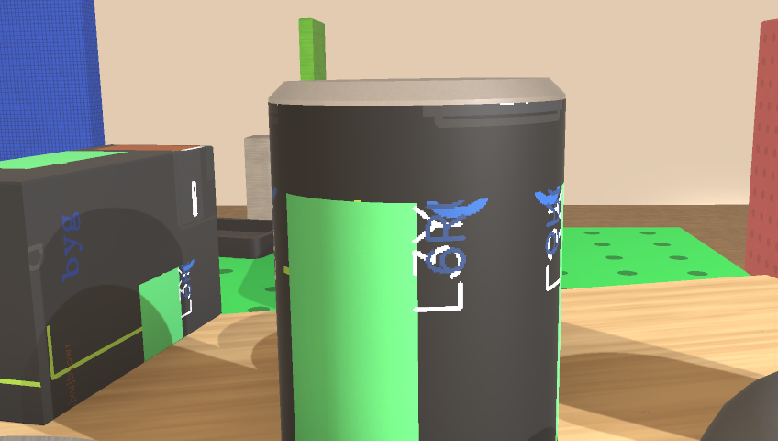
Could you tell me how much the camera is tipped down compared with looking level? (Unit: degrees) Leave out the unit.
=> 10
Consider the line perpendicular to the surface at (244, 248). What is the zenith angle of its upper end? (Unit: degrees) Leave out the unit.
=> 90
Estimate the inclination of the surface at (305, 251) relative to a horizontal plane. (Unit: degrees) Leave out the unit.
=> 90
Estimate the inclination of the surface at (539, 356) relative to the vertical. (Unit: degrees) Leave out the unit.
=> 0
